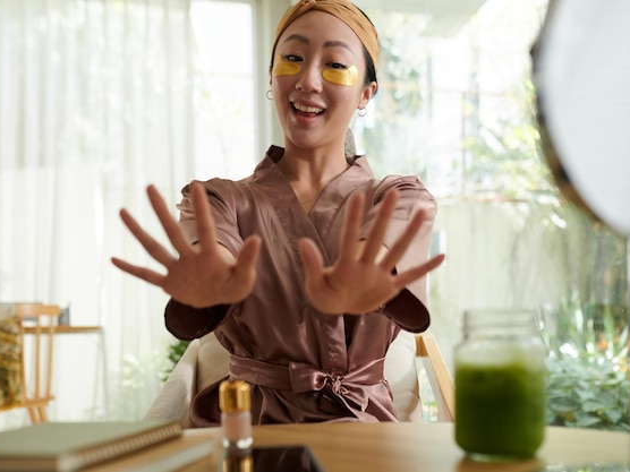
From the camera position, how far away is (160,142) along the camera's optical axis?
4291 mm

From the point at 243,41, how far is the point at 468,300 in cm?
209

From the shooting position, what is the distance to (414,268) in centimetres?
87

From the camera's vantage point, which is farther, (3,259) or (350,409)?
(3,259)

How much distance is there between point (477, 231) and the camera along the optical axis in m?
3.51

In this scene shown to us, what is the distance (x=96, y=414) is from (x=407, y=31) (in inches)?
102

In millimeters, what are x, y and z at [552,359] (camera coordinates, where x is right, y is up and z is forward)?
(941, -490, 3043)

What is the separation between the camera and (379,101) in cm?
383

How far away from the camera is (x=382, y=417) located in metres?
1.27

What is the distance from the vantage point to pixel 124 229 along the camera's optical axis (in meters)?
4.19

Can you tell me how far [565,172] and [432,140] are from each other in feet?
10.5

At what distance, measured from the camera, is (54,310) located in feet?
11.9

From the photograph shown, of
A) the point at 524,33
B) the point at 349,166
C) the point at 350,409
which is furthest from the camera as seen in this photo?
the point at 524,33

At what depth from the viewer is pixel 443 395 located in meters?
1.48

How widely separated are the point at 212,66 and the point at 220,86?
0.13m

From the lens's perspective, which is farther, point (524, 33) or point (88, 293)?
point (88, 293)

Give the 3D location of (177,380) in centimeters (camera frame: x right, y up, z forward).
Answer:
(-26, -27, 143)

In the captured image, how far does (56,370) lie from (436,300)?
81.0 inches

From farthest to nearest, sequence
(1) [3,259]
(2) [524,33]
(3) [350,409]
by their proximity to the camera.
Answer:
(1) [3,259] > (2) [524,33] > (3) [350,409]

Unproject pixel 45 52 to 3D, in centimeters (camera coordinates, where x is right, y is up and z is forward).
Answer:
(-146, 100, 414)

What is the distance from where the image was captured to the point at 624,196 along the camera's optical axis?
1.68ft

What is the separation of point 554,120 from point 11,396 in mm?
3264

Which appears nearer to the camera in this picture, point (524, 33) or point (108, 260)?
point (524, 33)
